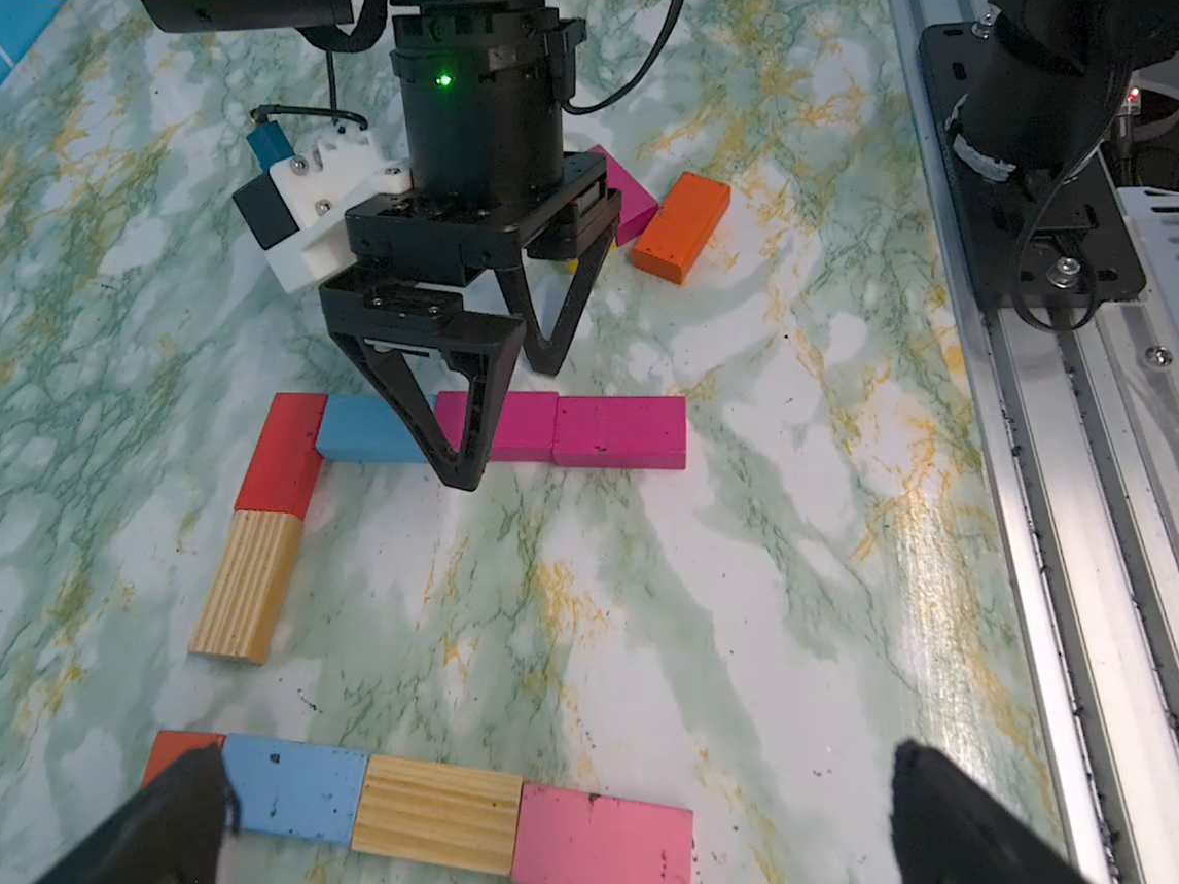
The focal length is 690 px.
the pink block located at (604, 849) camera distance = 234 mm
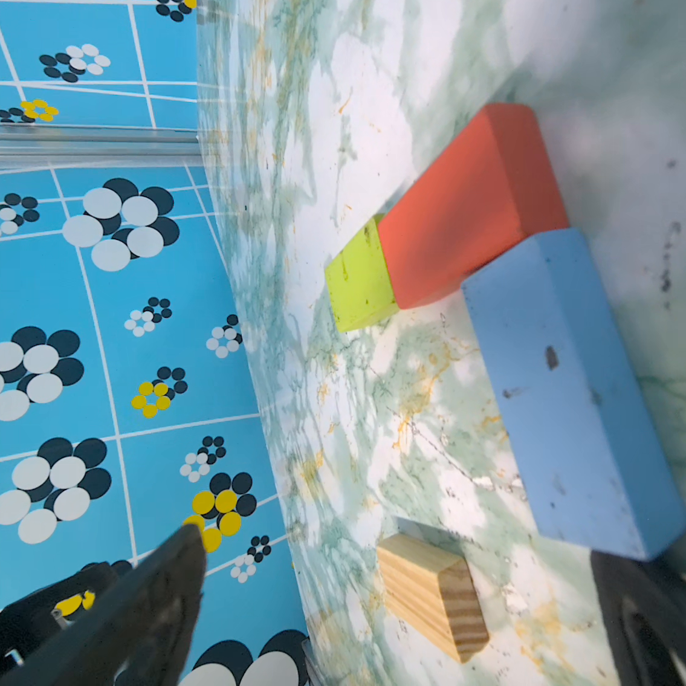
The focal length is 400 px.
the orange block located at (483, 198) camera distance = 94 mm
